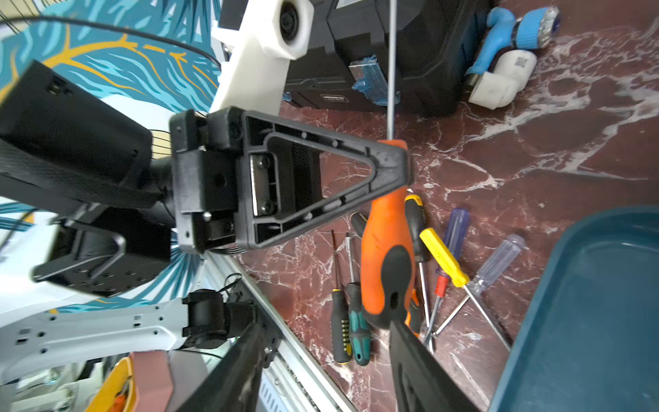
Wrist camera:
Input: Say how far the tool tip is from the screwdriver at [360, 331].
Output: Close to 25.8cm.
Input: What's the remaining forward stroke to the black toolbox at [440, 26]?
Output: The black toolbox: 22.1cm.
Input: Quick one: lateral offset from the jaws to the black toolbox?
Output: From here, 11.6cm right.
